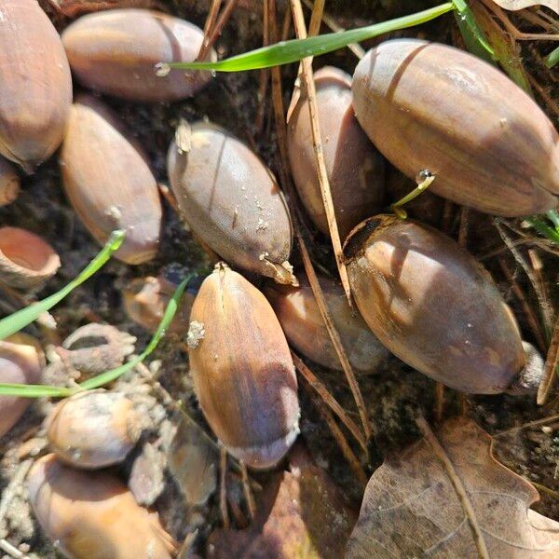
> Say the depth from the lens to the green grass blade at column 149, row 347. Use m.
Looks like 0.117 metres.
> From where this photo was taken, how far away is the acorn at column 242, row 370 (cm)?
11.0 centimetres from the camera.
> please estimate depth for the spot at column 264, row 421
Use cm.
Depth: 11.0 centimetres.
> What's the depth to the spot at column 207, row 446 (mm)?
The depth is 122 millimetres.
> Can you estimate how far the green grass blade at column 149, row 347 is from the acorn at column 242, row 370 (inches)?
It's about 0.6 inches.
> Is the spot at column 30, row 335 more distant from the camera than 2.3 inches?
Yes
